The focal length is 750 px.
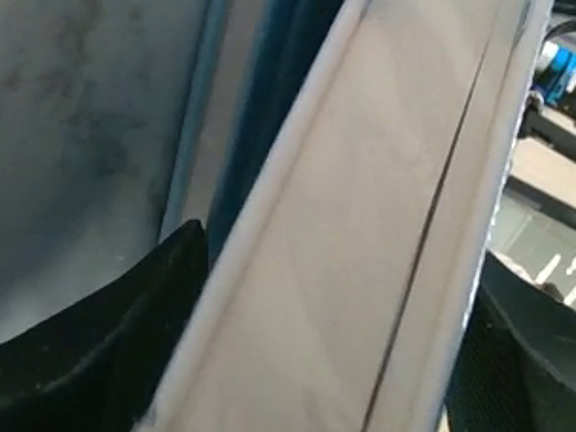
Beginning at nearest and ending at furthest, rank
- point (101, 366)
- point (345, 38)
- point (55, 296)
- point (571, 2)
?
point (101, 366), point (345, 38), point (55, 296), point (571, 2)

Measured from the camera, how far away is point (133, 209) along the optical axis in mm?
146

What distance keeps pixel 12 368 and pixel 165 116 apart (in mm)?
65

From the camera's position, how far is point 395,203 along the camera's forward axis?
95 mm

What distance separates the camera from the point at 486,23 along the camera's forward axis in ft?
0.359

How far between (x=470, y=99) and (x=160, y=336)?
5.4 centimetres

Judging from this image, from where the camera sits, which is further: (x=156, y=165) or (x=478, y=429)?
(x=156, y=165)

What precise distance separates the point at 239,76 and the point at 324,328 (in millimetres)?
67

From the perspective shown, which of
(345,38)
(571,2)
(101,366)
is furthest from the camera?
(571,2)

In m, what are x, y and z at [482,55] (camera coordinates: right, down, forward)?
(0.029, -0.024, 0.107)

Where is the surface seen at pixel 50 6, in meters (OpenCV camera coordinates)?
(-0.028, -0.025, 0.087)

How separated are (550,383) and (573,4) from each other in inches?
6.02

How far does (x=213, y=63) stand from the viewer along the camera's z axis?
0.137 metres

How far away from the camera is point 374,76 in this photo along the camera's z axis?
10.3 cm

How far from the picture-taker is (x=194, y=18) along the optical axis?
12.5 centimetres

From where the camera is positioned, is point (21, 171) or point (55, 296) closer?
point (21, 171)

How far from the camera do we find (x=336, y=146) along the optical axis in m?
0.098

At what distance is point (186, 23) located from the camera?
0.404 ft

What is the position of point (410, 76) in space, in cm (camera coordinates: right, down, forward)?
(1.7, -2.0, 10.4)

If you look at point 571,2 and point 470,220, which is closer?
point 470,220

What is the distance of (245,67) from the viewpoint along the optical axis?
0.454 ft

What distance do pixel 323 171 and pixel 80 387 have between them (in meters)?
0.040
